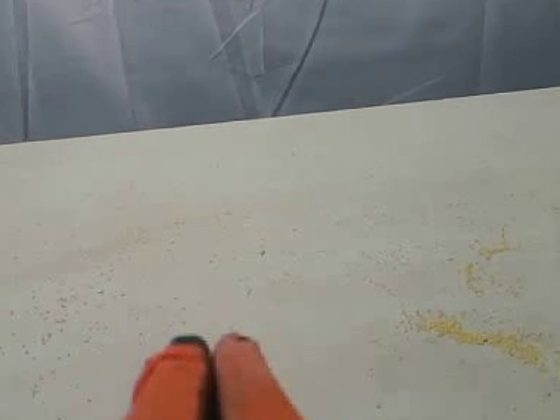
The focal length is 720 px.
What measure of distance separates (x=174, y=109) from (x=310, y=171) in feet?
0.831

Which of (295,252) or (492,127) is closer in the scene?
(295,252)

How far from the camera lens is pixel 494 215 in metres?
0.526

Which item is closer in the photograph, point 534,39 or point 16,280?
point 16,280

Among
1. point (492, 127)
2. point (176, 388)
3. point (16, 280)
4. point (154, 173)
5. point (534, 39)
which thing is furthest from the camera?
point (534, 39)

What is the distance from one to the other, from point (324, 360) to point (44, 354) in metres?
0.159

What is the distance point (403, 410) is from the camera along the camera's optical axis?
14.48 inches

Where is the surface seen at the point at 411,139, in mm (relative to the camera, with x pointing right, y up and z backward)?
(113, 61, -639)

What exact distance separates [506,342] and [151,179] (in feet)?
1.006

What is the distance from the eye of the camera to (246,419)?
8.9cm

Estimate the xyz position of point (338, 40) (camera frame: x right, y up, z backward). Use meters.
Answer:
(0.062, 0.183, -0.788)

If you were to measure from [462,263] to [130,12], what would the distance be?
0.434 metres

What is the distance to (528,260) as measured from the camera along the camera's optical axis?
0.477 metres

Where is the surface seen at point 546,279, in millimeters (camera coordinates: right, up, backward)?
(159, -41, -459)

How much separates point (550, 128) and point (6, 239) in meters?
0.455

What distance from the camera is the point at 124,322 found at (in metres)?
0.431

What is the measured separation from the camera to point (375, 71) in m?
0.813

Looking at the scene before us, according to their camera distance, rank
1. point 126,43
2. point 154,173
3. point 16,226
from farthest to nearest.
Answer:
point 126,43
point 154,173
point 16,226

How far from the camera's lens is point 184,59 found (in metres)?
0.764

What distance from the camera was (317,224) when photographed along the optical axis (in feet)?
1.710

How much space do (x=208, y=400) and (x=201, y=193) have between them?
474 mm

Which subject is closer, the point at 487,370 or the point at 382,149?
the point at 487,370

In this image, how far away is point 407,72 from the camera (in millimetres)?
820
